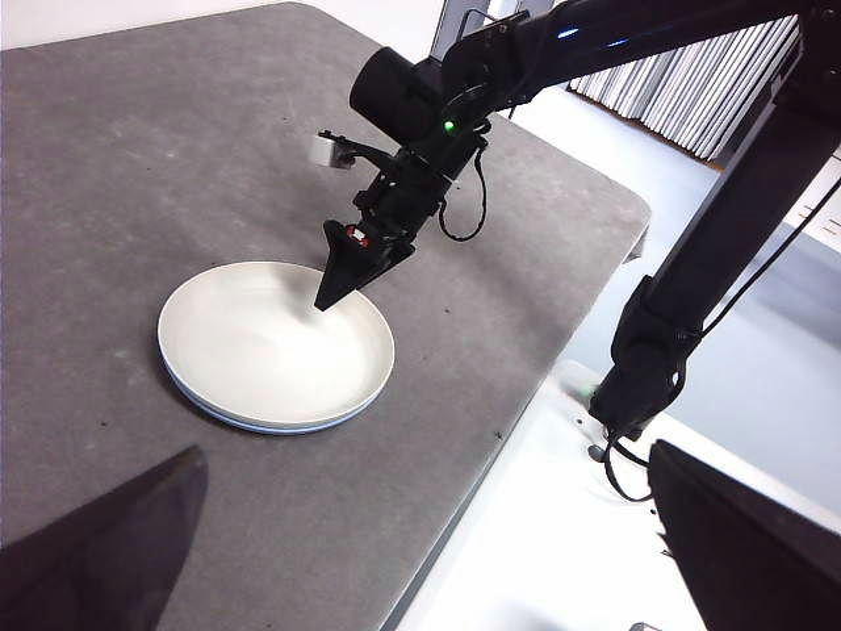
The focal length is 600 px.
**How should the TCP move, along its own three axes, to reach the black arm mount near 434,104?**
You'd move 0.2 centimetres right, 6.2 centimetres up and 41.9 centimetres forward.

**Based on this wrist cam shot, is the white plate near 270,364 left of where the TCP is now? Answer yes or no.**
yes

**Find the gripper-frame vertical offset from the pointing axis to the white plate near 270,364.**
The up/down move of the end effector in its own frame that lines it up with the white plate near 270,364 is 15.5 centimetres down.

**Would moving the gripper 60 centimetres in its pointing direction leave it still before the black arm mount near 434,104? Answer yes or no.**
no

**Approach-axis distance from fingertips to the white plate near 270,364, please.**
That'd be 37.7 centimetres.

